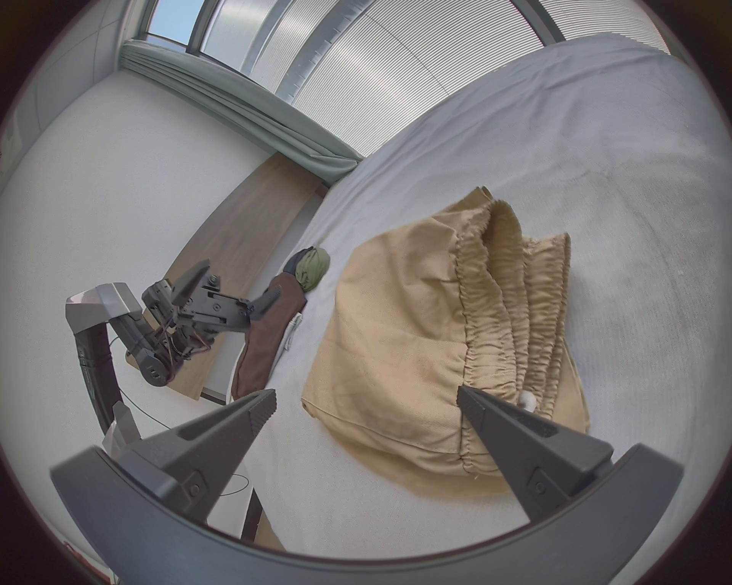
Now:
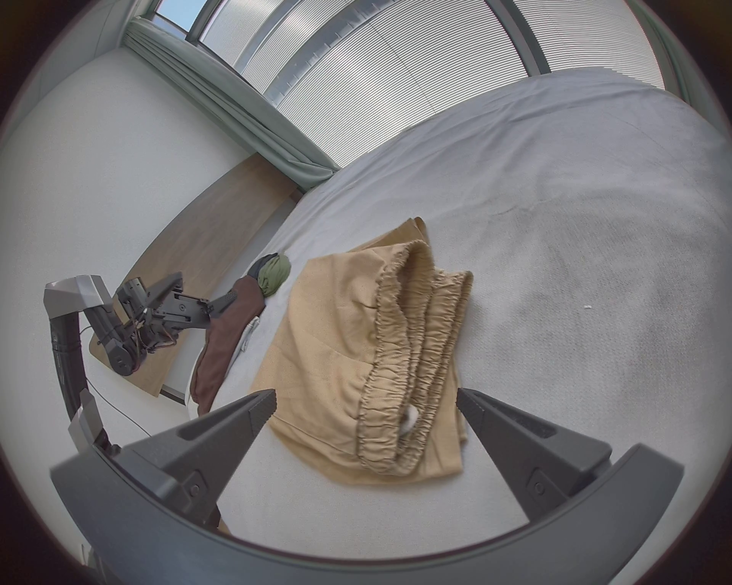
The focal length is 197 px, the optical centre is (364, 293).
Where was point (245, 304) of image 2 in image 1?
[285, 302]
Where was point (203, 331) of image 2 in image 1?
[241, 335]
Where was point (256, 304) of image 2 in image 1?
[296, 300]
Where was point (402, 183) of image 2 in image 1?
[445, 158]
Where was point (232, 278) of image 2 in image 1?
[267, 277]
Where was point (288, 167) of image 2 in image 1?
[311, 162]
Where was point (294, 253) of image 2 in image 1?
[331, 245]
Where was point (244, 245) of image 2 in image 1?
[276, 243]
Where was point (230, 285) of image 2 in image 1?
[266, 284]
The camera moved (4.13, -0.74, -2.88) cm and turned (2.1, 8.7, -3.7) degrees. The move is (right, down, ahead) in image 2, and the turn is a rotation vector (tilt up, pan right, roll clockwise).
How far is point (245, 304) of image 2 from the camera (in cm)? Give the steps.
In image 1: (285, 302)
Lens distortion: too large to triangulate
Depth by eye ≈ 47.5 cm
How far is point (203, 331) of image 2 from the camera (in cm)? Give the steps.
In image 1: (241, 335)
Lens distortion: too large to triangulate
Depth by eye ≈ 76.0 cm
